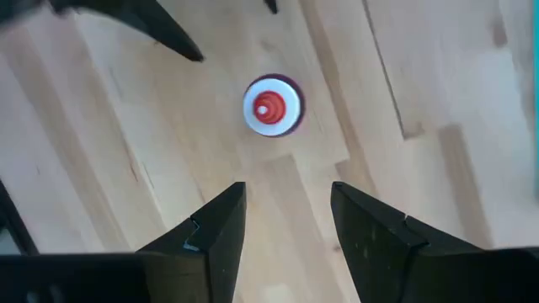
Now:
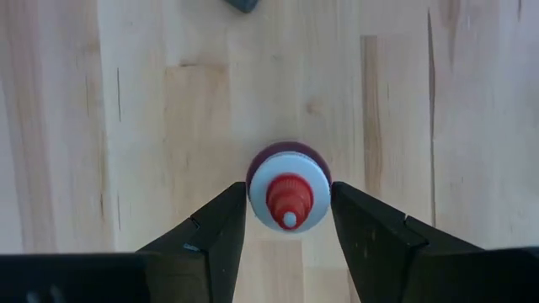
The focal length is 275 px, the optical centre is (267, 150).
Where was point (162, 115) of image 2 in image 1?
[154, 88]
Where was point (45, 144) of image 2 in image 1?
[77, 139]
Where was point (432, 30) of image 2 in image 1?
out of view
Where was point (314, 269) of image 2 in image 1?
[309, 172]
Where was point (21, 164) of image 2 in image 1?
[66, 160]
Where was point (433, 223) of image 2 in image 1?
[394, 105]
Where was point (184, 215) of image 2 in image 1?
[196, 161]
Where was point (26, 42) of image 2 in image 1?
[35, 65]
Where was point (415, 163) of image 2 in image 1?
[365, 60]
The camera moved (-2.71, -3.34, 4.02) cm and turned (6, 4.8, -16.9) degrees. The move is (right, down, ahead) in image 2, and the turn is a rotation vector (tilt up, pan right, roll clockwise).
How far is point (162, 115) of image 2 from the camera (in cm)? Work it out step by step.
In image 1: (154, 88)
Lens distortion: small
Corrected for the turn = (154, 88) rotated by (-6, -4.8, 16.9) degrees = (149, 82)
Shift in y = 82 - 115 = -33 px
Pixels from centre = 82 - 150 = -68 px
Depth = (focal length * move down - pixels from centre * move ahead) / shift = (275 * (-3.34) - (-68) * 4.02) / (-33) = (-918.5 - (-273.36)) / (-33) = -645.14 / (-33) = 19.5 cm
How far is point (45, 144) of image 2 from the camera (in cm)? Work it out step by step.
In image 1: (77, 139)
Lens distortion: small
Corrected for the turn = (77, 139) rotated by (-6, -4.8, 16.9) degrees = (51, 106)
Shift in y = 106 - 144 = -38 px
Pixels from centre = 106 - 150 = -44 px
Depth = (focal length * move down - pixels from centre * move ahead) / shift = (275 * (-3.34) - (-44) * 4.02) / (-38) = (-918.5 - (-176.88)) / (-38) = -741.62 / (-38) = 19.5 cm
